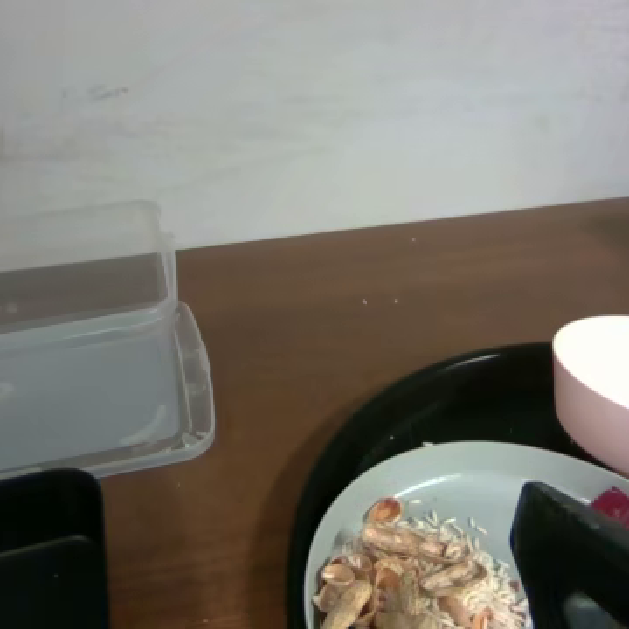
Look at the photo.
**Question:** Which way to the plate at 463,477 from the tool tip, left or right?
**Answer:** Right

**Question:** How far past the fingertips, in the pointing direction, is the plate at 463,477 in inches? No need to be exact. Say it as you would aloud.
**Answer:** Six inches

